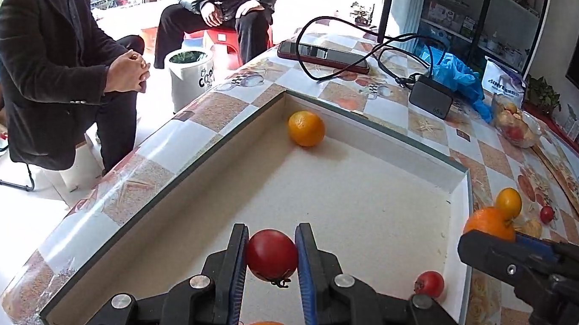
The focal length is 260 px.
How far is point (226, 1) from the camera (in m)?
1.113
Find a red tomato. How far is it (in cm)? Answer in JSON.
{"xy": [272, 254], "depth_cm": 10.6}
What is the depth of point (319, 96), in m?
0.334
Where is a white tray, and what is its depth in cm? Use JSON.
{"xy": [361, 183], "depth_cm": 22.4}
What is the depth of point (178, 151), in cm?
23.2
